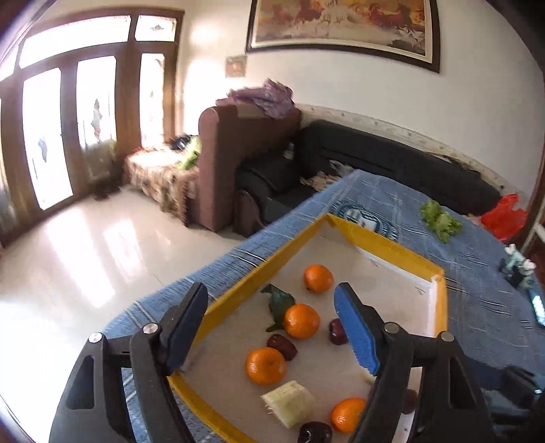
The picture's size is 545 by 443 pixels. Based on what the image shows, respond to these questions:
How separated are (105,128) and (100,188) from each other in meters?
0.794

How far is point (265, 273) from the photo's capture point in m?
0.235

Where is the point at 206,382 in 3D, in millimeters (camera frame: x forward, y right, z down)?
(143, -58, 136)

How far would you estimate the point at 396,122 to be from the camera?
51.81 inches

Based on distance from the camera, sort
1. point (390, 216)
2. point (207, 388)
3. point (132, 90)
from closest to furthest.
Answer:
point (207, 388), point (390, 216), point (132, 90)

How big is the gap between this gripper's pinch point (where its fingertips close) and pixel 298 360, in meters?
0.106

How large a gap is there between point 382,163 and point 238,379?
1.564 meters

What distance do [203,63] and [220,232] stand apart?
230.8cm

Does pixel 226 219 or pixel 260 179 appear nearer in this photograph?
pixel 260 179

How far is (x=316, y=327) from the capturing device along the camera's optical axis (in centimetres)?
18.9

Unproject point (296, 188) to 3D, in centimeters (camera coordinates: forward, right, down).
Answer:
(141.2, 17.1, -27.7)

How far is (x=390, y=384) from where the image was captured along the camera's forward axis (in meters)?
0.045

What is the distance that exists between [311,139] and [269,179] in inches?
24.20

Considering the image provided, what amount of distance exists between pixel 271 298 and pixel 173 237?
1482mm

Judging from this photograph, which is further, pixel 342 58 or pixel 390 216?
pixel 342 58

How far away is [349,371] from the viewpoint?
163 millimetres

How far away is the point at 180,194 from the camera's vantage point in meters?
1.475

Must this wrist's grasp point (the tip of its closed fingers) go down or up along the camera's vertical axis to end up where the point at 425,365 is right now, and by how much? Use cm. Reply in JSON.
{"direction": "down", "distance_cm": 1.7}

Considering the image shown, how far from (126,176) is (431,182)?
305.1 cm

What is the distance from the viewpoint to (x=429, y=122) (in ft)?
3.751

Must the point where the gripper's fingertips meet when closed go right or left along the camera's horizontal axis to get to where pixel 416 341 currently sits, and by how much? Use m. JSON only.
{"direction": "right", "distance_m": 0.059}

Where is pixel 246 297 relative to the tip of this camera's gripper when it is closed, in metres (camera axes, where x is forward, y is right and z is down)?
(0.087, -0.027, 0.039)

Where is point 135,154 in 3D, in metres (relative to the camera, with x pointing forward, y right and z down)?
(1.935, -1.568, -0.855)

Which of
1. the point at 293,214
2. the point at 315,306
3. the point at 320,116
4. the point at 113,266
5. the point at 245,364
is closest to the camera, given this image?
the point at 245,364

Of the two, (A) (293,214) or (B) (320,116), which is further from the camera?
(B) (320,116)

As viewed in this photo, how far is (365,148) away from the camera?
137.3 cm

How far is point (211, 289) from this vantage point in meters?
0.229
